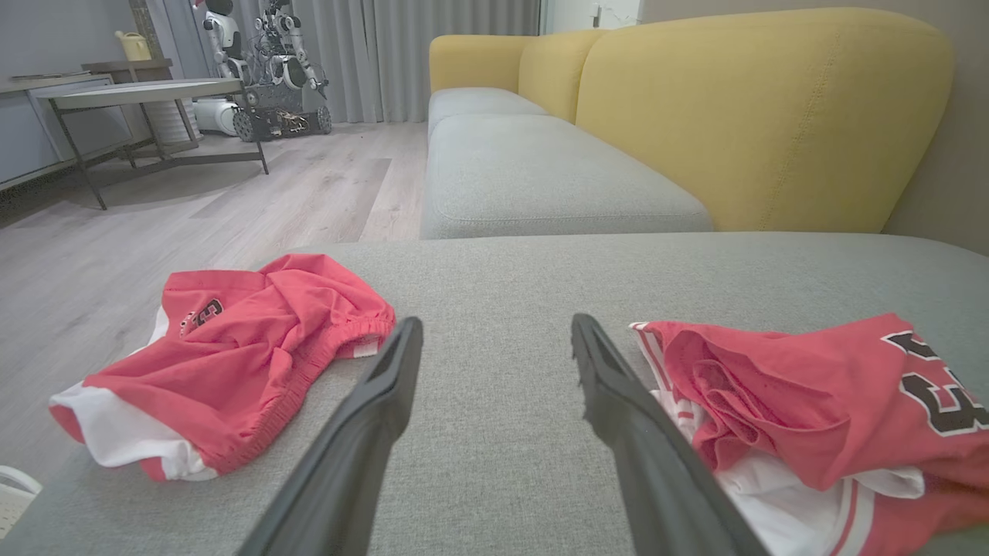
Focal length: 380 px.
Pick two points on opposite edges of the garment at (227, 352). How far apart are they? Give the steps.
True size ≈ 21.6 cm
Edges: (101, 463), (334, 261)
Size in the image = √((334 − 101)² + (463 − 261)²) = 308 px
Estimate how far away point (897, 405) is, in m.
0.20
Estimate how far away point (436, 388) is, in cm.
27.3
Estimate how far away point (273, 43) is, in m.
2.73
